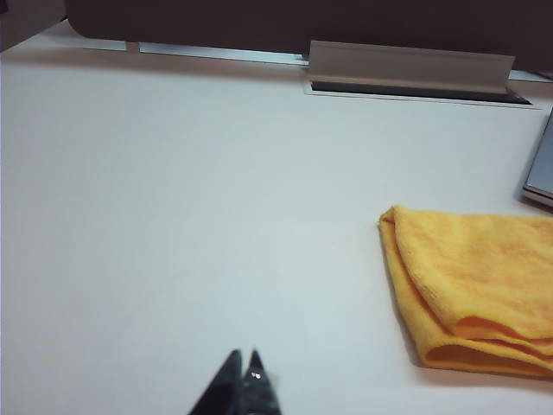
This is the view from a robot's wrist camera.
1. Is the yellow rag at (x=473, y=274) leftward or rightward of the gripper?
The yellow rag at (x=473, y=274) is positioned to the gripper's right.
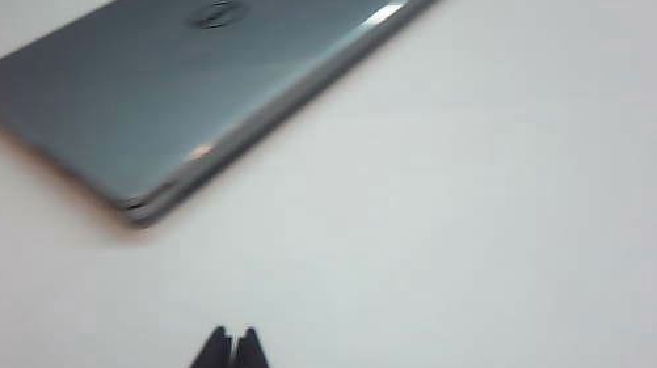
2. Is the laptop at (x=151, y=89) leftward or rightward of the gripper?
The laptop at (x=151, y=89) is positioned to the gripper's left.
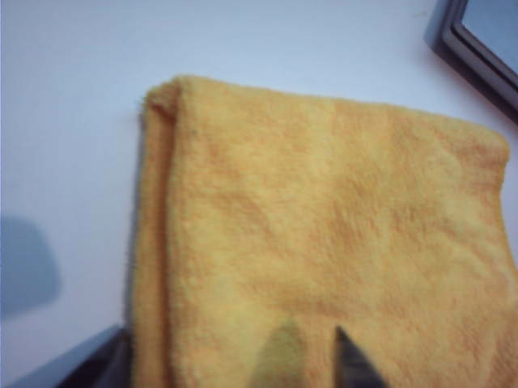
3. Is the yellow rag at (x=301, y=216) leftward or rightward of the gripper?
The yellow rag at (x=301, y=216) is positioned to the gripper's right.
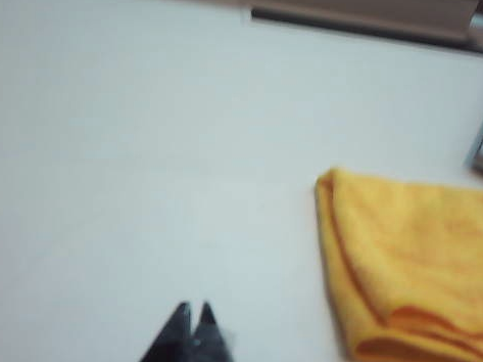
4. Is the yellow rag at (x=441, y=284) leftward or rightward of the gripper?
The yellow rag at (x=441, y=284) is positioned to the gripper's right.
